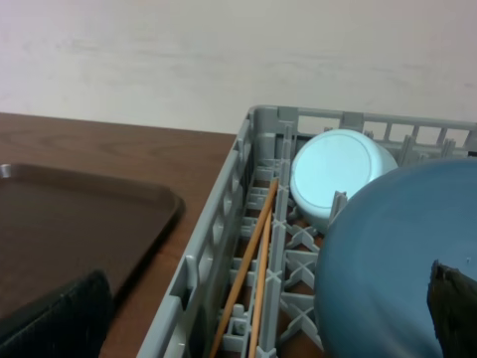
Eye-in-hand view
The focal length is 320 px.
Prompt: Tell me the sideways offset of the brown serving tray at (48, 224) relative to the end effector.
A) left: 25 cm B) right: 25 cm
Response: A

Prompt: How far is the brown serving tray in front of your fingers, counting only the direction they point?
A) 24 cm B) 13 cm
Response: A

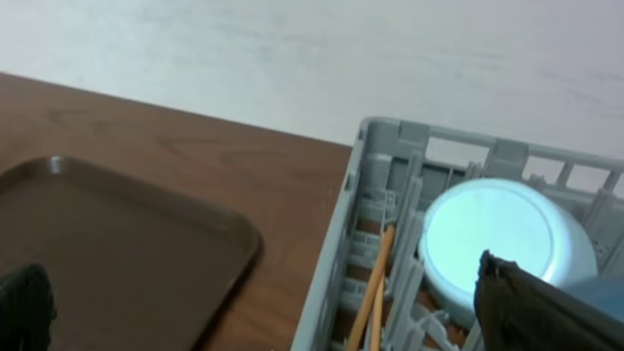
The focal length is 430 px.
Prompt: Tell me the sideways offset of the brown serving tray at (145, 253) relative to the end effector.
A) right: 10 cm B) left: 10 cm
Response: B

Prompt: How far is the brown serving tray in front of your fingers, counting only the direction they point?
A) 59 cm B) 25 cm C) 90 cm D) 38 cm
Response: B

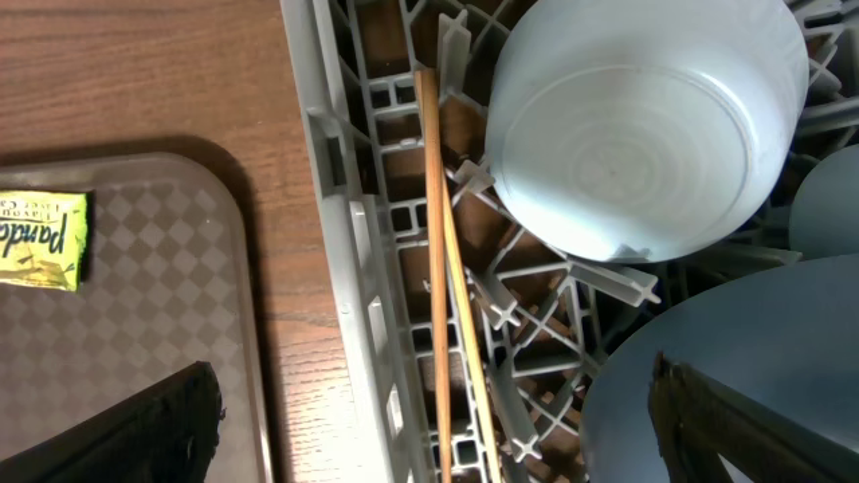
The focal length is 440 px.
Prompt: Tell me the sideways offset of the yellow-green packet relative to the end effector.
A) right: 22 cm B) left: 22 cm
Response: B

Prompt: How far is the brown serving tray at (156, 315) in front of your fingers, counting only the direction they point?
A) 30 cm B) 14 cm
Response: B

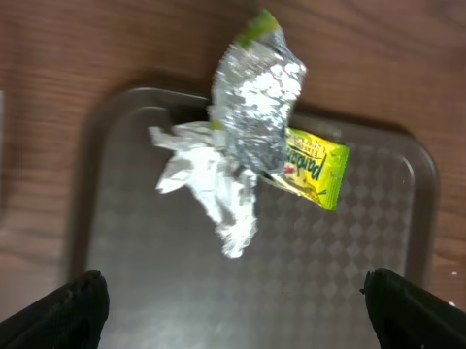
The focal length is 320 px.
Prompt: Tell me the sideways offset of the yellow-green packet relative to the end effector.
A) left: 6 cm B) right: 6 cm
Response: B

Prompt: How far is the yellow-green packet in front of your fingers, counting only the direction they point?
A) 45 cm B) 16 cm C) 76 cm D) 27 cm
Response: B

